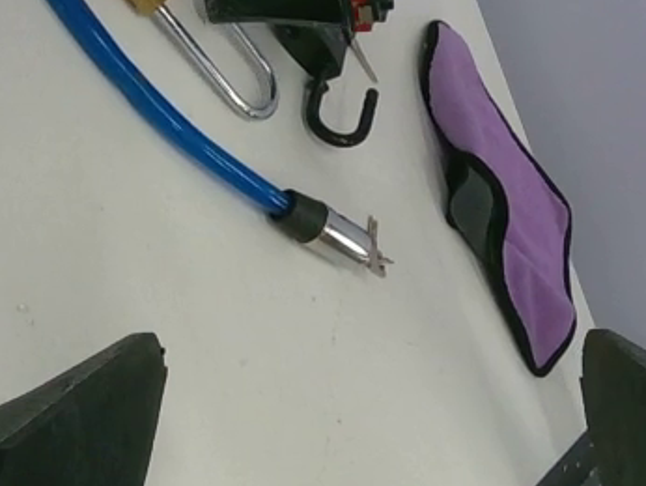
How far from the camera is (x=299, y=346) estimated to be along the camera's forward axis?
368 mm

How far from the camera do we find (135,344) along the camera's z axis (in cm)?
13.9

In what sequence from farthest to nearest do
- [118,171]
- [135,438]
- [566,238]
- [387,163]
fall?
1. [566,238]
2. [387,163]
3. [118,171]
4. [135,438]

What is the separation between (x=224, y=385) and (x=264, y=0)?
19.5cm

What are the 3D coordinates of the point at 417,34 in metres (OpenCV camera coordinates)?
(0.083, -0.182, 0.635)

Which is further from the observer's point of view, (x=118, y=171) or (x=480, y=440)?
(x=480, y=440)

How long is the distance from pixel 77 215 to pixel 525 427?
387mm

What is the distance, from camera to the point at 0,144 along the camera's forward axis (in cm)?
27.4

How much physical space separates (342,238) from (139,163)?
119mm

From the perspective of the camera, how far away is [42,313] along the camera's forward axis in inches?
10.40

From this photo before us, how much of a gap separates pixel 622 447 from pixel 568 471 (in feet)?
1.732

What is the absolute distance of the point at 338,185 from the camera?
448 mm

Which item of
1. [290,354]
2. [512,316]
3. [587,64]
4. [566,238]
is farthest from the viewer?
[587,64]

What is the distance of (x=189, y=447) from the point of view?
11.55 inches

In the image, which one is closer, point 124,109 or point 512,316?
point 124,109

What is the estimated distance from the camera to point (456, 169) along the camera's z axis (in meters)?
0.558

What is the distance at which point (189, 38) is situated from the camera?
37.6cm

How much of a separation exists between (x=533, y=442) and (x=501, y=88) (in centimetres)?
39.1

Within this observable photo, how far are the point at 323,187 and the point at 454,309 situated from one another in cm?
14.7

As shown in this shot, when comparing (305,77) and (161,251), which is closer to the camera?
(161,251)

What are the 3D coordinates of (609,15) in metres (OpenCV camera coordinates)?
(0.322, -0.255, 0.796)

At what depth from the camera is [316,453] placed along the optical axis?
351 mm

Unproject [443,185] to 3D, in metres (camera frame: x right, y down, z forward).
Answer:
(0.095, -0.045, 0.572)
